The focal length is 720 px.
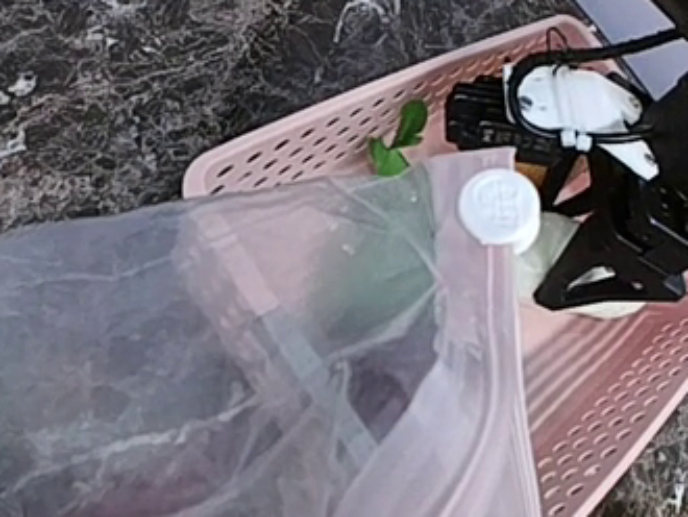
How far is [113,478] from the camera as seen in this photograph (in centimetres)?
27.0

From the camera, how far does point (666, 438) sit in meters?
0.43

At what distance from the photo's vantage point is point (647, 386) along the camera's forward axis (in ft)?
1.19

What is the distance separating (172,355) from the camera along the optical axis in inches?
12.03

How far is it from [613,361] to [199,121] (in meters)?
0.27

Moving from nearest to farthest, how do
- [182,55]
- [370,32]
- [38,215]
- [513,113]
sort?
1. [513,113]
2. [38,215]
3. [182,55]
4. [370,32]

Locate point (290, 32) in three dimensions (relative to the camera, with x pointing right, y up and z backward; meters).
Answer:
(-0.031, 0.140, -0.428)

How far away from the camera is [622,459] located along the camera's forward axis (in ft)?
1.01

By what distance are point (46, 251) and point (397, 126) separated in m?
0.19

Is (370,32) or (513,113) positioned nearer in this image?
(513,113)

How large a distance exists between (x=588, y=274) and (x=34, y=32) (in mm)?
320

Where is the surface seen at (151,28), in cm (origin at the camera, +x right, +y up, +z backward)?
(-10.8, 13.4, -38.7)

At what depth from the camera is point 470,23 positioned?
19.85 inches

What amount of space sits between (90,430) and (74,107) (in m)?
0.17

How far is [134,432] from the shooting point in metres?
0.28

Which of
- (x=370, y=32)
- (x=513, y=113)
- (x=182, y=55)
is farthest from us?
(x=370, y=32)

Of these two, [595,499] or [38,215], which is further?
[38,215]

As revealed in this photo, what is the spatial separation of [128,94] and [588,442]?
0.30 meters

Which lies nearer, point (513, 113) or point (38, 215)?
point (513, 113)

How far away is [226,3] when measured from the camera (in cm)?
41.7

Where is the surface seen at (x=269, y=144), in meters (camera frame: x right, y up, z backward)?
(-0.030, 0.047, -0.295)

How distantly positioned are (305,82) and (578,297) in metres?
0.20

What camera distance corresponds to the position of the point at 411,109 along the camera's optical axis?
1.197 ft
